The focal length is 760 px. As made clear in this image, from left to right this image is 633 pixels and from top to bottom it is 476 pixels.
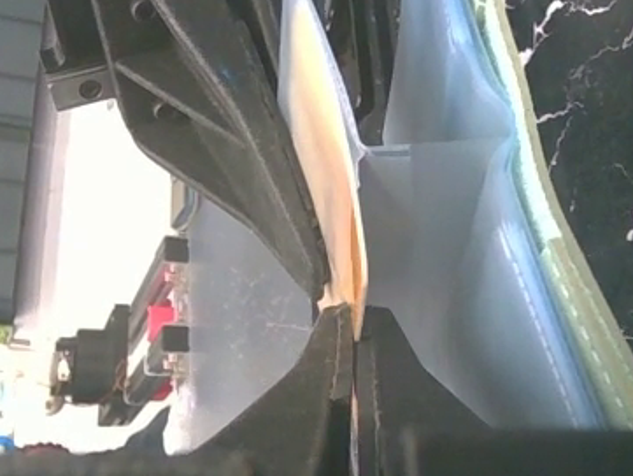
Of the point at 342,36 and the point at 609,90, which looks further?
the point at 609,90

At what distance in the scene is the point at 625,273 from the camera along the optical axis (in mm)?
243

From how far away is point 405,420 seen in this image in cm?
8.6

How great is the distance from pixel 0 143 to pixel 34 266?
0.435m

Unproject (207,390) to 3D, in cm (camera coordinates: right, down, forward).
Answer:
(-10.6, 15.0, 76.3)

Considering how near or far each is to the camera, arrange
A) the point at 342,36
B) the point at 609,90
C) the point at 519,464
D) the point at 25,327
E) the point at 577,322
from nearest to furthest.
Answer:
the point at 519,464, the point at 577,322, the point at 342,36, the point at 609,90, the point at 25,327

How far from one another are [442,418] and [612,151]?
194 millimetres

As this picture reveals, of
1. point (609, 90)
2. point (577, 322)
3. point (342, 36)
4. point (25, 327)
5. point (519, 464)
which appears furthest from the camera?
point (25, 327)

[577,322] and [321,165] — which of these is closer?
[577,322]

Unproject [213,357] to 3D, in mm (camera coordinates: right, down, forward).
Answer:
(-100, 116, 755)

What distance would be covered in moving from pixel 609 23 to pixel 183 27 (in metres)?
0.169

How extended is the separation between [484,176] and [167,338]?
78.0 cm

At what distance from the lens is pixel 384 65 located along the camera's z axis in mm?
192

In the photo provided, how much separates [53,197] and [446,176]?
8.000 feet

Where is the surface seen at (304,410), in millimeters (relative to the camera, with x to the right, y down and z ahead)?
(-1, 20, 91)

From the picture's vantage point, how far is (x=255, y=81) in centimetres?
16.0

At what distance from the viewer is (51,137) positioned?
8.212 ft

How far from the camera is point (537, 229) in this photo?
0.117 metres

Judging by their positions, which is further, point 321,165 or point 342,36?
point 342,36

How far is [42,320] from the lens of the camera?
7.411 feet

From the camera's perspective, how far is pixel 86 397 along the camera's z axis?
1.141 metres

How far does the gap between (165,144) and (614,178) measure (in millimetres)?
149

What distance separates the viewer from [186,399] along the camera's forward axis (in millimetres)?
850
